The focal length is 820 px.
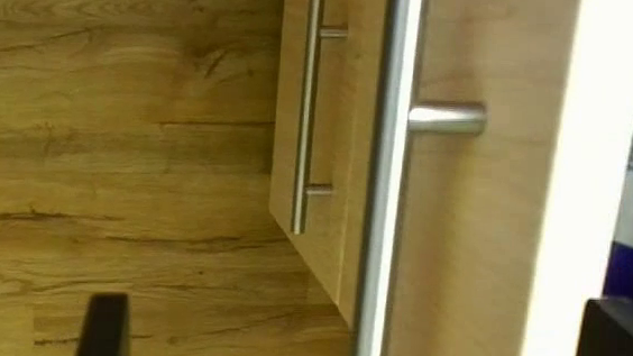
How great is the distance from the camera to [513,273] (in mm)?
245

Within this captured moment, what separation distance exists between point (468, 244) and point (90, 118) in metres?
0.773

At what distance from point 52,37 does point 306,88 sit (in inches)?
14.45

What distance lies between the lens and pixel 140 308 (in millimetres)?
1040

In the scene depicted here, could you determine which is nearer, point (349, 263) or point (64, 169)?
point (349, 263)

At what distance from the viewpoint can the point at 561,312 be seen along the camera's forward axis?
0.237 m

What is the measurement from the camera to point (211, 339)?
107.4cm

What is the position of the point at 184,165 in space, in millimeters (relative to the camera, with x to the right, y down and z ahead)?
(-164, -15, 1009)

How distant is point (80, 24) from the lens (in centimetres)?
94.1

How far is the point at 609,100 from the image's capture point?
226mm

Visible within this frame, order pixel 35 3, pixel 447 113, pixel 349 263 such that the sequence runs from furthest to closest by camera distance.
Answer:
pixel 35 3 > pixel 349 263 > pixel 447 113

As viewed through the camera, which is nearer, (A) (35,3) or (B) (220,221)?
(A) (35,3)

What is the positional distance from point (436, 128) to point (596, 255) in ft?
0.194

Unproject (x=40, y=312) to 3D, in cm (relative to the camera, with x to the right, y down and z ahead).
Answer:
(-35.2, 17.2, 101.1)

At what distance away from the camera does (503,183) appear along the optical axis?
0.251 metres

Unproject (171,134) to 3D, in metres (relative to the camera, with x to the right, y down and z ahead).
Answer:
(-0.178, -0.054, 0.996)

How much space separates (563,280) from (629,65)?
58mm

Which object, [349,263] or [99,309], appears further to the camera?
[349,263]

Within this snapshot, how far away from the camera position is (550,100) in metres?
0.230

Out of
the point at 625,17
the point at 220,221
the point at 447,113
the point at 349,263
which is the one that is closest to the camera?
the point at 625,17

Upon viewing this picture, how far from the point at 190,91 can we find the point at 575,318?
797 mm

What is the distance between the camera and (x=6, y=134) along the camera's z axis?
0.949 metres

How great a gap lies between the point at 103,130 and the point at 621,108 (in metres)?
0.821
